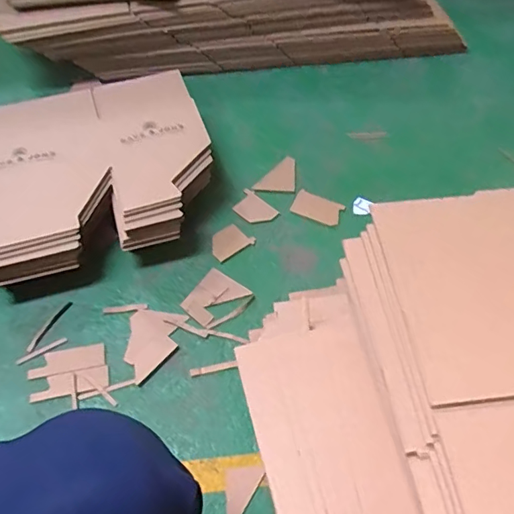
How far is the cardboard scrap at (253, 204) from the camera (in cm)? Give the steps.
Edges: (244, 189), (277, 216)
True size ≈ 8.7 cm
Size in pixels = sqrt((277 - 244)^2 + (216 - 189)^2) = 43 px
Focal length ≈ 490 px
Distance from the camera = focal length * true size / size in pixels = 490 * 8.7 / 43 = 99.1 cm
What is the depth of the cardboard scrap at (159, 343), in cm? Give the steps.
Edges: (149, 309), (137, 385)
True size ≈ 12.8 cm
Size in pixels = sqrt((149 - 137)^2 + (385 - 309)^2) = 77 px
Distance from the camera = focal length * true size / size in pixels = 490 * 12.8 / 77 = 81.5 cm
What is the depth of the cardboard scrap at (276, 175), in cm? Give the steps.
Edges: (251, 187), (295, 187)
True size ≈ 9.6 cm
Size in pixels = 295 - 251 = 44 px
Distance from the camera = focal length * true size / size in pixels = 490 * 9.6 / 44 = 106.9 cm
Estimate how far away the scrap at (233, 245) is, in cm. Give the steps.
Edges: (216, 259), (254, 237)
True size ≈ 8.5 cm
Size in pixels = sqrt((254 - 216)^2 + (259 - 237)^2) = 44 px
Distance from the camera = focal length * true size / size in pixels = 490 * 8.5 / 44 = 94.7 cm
